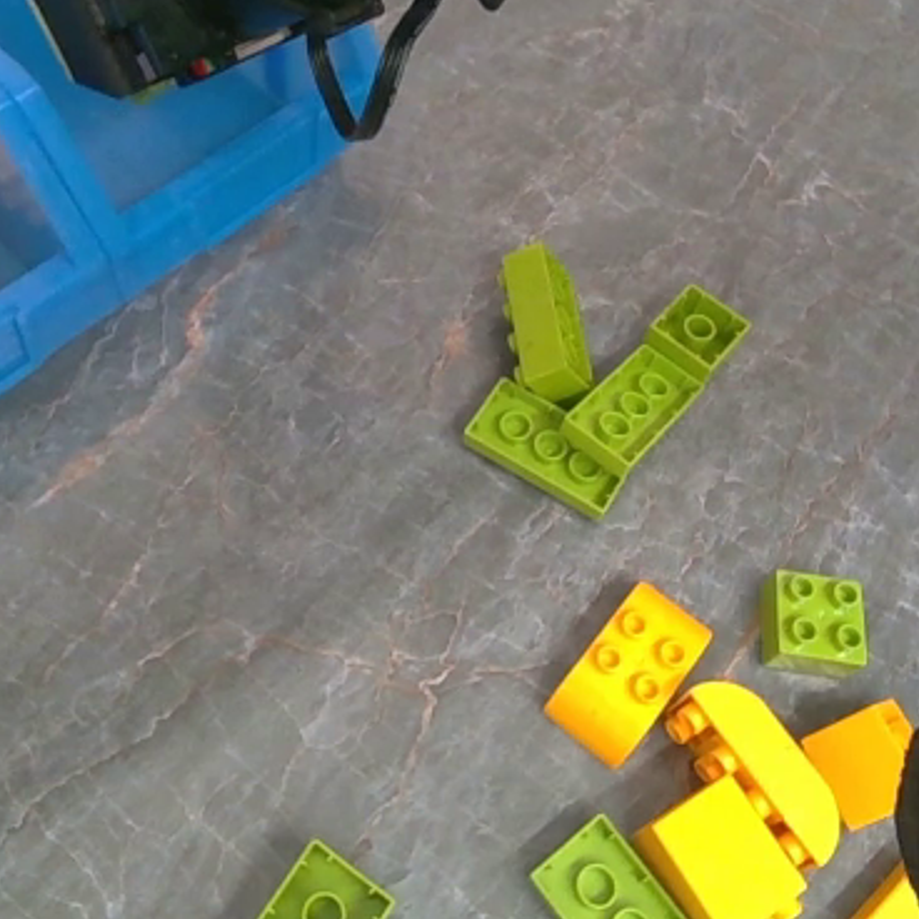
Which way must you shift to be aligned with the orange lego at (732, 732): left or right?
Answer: Right.
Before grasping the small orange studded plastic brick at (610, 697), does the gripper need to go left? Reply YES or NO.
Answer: NO
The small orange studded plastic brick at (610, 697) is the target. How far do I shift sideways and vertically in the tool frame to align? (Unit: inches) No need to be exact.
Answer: Move 3 inches right and 7 inches down.
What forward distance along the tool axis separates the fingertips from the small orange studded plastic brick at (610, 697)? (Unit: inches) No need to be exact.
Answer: 7 inches forward.
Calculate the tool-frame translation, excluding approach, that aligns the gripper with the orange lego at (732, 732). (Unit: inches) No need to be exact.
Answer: It's 4 inches right and 7 inches down in the gripper's frame.
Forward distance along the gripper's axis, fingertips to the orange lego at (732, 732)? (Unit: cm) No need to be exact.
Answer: 17 centimetres in the pointing direction.
